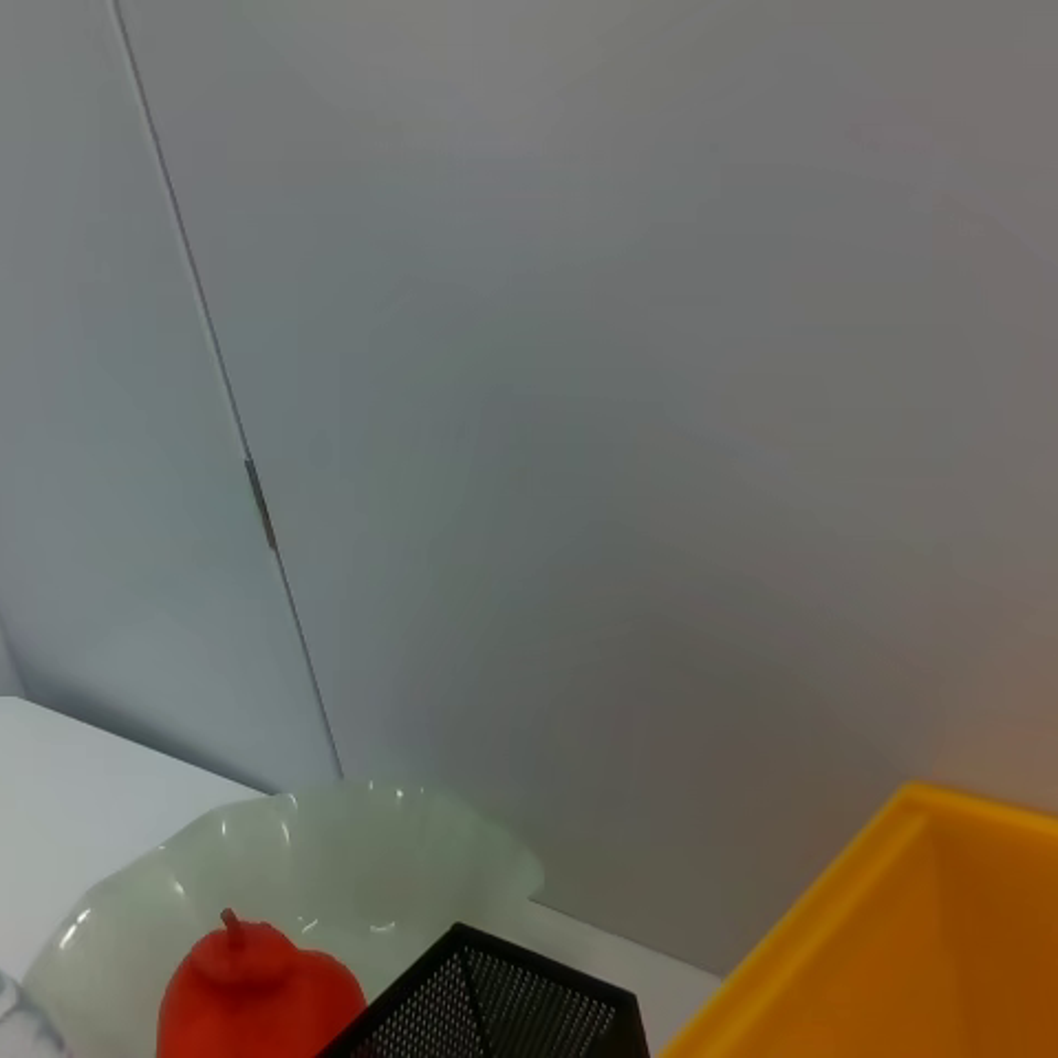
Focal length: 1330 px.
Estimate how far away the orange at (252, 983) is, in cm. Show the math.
True size ≈ 7.7 cm
Opposite edges: (168, 983), (360, 983)
Size in pixels = 360 - 168 = 192 px
Depth = focal length × true size / size in pixels = 1330 × 7.7 / 192 = 53.3 cm
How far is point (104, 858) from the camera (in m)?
0.740
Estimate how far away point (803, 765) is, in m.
0.464
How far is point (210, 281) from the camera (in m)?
0.594
